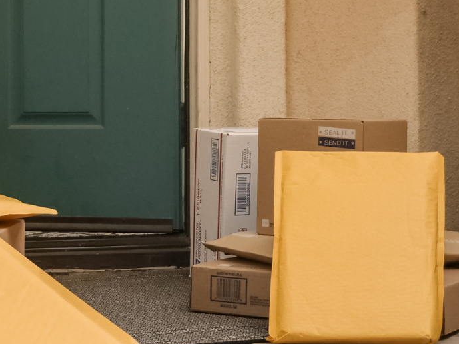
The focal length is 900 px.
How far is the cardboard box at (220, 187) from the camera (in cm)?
205.9
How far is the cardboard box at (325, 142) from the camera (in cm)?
187.6
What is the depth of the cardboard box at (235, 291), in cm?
175.5
